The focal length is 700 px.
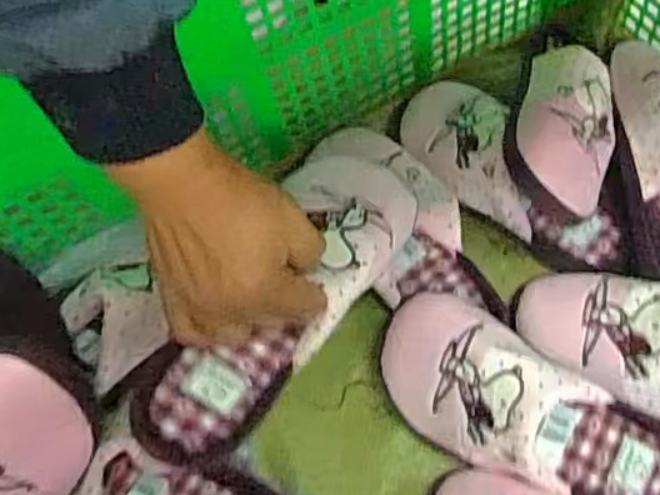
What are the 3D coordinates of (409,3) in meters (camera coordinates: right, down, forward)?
(0.067, -0.208, 0.582)

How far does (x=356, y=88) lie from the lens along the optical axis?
2.079ft

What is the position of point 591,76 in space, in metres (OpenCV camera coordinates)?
(0.206, -0.135, 0.524)

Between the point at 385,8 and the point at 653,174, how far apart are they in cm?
26.0

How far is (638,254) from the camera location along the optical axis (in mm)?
534

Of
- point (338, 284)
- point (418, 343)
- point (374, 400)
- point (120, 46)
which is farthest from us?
point (374, 400)

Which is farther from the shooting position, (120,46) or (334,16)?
(334,16)

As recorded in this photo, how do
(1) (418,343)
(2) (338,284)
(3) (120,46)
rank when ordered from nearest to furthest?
(3) (120,46) < (2) (338,284) < (1) (418,343)

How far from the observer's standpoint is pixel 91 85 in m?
0.321

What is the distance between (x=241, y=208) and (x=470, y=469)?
264mm

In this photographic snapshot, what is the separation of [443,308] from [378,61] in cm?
24.3

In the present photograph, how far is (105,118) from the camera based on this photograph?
331 millimetres

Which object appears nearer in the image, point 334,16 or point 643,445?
point 643,445

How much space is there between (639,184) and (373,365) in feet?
0.860

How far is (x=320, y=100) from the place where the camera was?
2.036 ft

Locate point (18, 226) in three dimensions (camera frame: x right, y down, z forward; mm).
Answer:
(-221, -17, 552)

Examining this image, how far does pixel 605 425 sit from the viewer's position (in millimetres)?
488

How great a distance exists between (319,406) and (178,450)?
0.470 feet

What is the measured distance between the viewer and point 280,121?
613 millimetres

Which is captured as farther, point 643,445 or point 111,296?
point 111,296

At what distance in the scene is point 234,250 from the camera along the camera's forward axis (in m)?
0.394

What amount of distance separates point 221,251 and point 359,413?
0.739 feet

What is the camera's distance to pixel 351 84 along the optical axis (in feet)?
2.054
